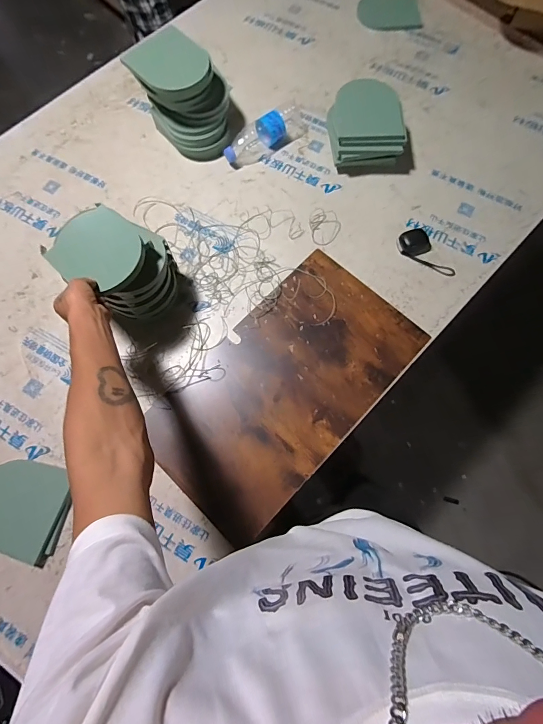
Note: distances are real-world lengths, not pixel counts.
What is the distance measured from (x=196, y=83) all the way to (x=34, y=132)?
18.47 inches

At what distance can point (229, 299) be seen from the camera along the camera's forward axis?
80.9 centimetres

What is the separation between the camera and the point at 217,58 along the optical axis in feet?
3.28

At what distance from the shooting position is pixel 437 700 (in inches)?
7.20

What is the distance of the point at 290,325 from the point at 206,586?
55.9 cm

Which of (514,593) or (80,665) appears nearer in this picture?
(80,665)

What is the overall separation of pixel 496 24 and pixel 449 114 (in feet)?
1.24

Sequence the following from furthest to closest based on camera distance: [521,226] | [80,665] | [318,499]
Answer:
[318,499] → [521,226] → [80,665]

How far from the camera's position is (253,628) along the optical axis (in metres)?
0.26

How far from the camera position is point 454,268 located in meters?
0.83

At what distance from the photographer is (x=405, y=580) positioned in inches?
11.34

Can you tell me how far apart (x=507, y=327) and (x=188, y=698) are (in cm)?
162.3

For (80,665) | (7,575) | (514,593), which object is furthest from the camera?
(7,575)

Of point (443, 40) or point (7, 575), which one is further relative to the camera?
point (443, 40)

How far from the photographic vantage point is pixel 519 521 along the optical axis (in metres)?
1.39

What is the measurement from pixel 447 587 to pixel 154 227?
0.86 meters

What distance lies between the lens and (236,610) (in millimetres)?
283

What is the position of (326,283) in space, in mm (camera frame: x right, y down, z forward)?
(123, -175, 814)

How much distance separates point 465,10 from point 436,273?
0.88m

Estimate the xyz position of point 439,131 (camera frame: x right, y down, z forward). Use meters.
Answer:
(0.429, -0.589, 0.932)

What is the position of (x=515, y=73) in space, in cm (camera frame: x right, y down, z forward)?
(67.1, -79.5, 100.5)

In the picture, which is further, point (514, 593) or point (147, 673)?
point (514, 593)

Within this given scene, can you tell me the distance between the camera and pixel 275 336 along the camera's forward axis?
30.69 inches
